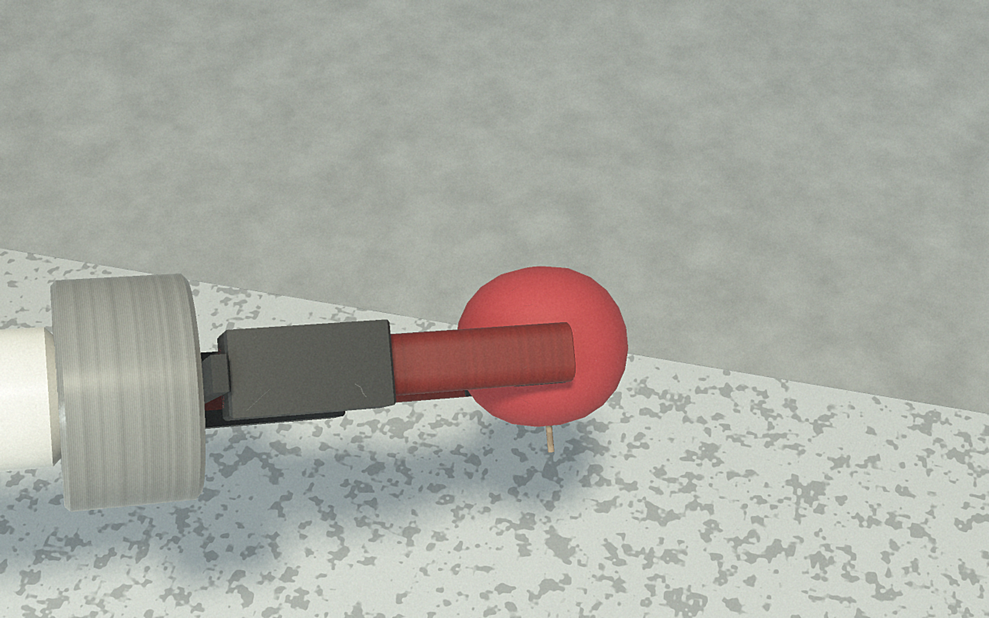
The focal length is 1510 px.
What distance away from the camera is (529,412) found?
1.843 ft

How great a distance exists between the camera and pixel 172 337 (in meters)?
0.507

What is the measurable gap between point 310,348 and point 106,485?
0.085 meters

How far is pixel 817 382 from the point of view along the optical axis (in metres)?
1.706

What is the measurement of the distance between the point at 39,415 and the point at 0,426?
0.013m

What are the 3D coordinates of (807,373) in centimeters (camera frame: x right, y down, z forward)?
(35.5, 7.3, 171.5)

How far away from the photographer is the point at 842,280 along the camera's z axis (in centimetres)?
181.1

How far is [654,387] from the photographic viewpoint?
2.909 ft

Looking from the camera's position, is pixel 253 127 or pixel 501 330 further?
pixel 253 127

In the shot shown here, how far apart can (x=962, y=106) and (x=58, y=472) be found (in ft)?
4.947

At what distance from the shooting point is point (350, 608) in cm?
78.8

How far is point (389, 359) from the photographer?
0.507m

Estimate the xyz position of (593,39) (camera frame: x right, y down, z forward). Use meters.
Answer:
(0.140, -0.379, 2.124)

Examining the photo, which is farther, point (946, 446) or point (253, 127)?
point (253, 127)

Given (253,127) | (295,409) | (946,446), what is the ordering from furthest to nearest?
(253,127)
(946,446)
(295,409)

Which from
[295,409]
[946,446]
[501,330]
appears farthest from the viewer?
[946,446]

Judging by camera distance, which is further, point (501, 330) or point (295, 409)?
point (501, 330)

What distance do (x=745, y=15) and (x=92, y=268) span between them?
140.9cm

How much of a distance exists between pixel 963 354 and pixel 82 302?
1398 millimetres

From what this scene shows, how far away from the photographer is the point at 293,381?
49.7cm

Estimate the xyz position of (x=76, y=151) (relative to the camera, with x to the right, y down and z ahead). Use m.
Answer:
(-0.546, -0.206, 1.973)

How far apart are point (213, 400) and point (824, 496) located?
0.392 m

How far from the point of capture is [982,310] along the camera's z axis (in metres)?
1.777
